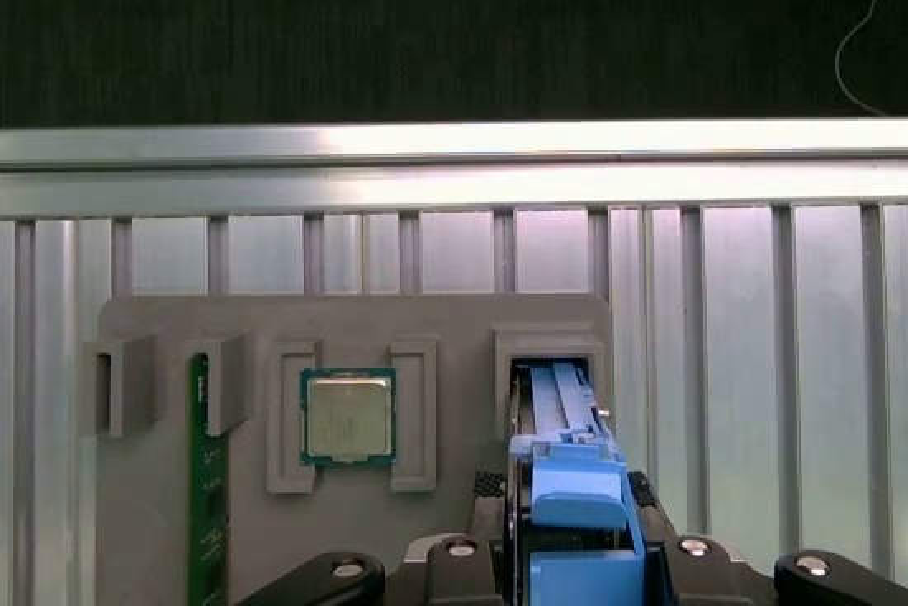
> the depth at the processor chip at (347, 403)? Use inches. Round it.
10 in from the camera.
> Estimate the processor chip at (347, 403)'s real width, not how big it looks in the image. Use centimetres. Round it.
It's about 3 cm across.
